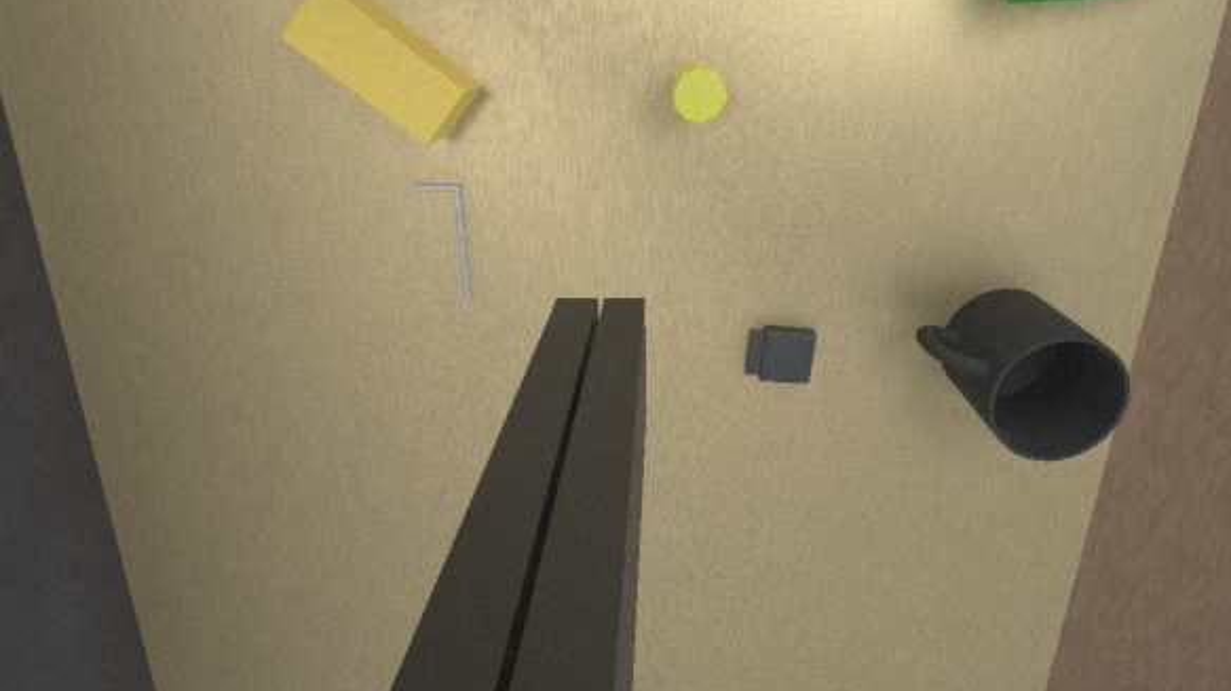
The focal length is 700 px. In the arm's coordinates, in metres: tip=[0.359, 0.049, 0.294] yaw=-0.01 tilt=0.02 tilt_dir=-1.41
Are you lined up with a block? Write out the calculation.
Block: at (381, 60)
Where the gripper would land: (647, 107)
Offset right in the image ≈ -0.146 m
Offset up in the image ≈ 0.031 m
Image right, in the arm's axes = (cos(yaw), sin(yaw)) = (cos(-0.01), sin(-0.01)) = (1.000, -0.010)
Image up, in the arm's axes = (-sin(yaw), cos(yaw)) = (0.010, 1.000)
Move = offset right × image right + offset up × image up = -0.146 × (1.000, -0.010) + 0.031 × (0.010, 1.000) = (-0.146, 0.032) m
New position = tip + move = (0.359, 0.049) + (-0.146, 0.032) = (0.213, 0.081) m
Length of the move = √((-0.146)² + 0.032²) = 0.149 m
Lined up (within 0.02 m)? 0.149 ≥ 0.02, so no
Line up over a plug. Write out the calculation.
Plug: at (780, 353)
Where the gripper would land: (647, 107)
Offset right in the image ≈ 0.090 m
Offset up in the image ≈ -0.164 m
Image right, in the arm's axes = (cos(yaw), sin(yaw)) = (cos(-0.01), sin(-0.01)) = (1.000, -0.010)
Image up, in the arm's axes = (-sin(yaw), cos(yaw)) = (0.010, 1.000)
Move = offset right × image right + offset up × image up = 0.090 × (1.000, -0.010) + (-0.164) × (0.010, 1.000) = (0.088, -0.165) m
New position = tip + move = (0.359, 0.049) + (0.088, -0.165) = (0.447, -0.116) m
Length of the move = √(0.088² + (-0.165)²) = 0.187 m
Lined up to begin with (within 0.02 m)? 0.187 ≥ 0.02, so no
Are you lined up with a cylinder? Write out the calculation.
Cylinder: at (697, 94)
Where the gripper would land: (647, 107)
Offset right in the image ≈ 0.029 m
Offset up in the image ≈ 0.013 m
Image right, in the arm's axes = (cos(yaw), sin(yaw)) = (cos(-0.01), sin(-0.01)) = (1.000, -0.010)
Image up, in the arm's axes = (-sin(yaw), cos(yaw)) = (0.010, 1.000)
Move = offset right × image right + offset up × image up = 0.029 × (1.000, -0.010) + 0.013 × (0.010, 1.000) = (0.029, 0.013) m
New position = tip + move = (0.359, 0.049) + (0.029, 0.013) = (0.388, 0.062) m
Length of the move = √(0.029² + 0.013²) = 0.032 m
Lined up (within 0.02 m)? 0.032 ≥ 0.02, so no
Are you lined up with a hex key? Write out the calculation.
Hex key: at (461, 227)
Where the gripper would land: (647, 107)
Offset right in the image ≈ -0.122 m
Offset up in the image ≈ -0.076 m
Image right, in the arm's axes = (cos(yaw), sin(yaw)) = (cos(-0.01), sin(-0.01)) = (1.000, -0.010)
Image up, in the arm's axes = (-sin(yaw), cos(yaw)) = (0.010, 1.000)
Move = offset right × image right + offset up × image up = -0.122 × (1.000, -0.010) + (-0.076) × (0.010, 1.000) = (-0.123, -0.075) m
New position = tip + move = (0.359, 0.049) + (-0.123, -0.075) = (0.236, -0.026) m
Length of the move = √((-0.123)² + (-0.075)²) = 0.144 m
Lined up (within 0.02 m)? 0.144 ≥ 0.02, so no
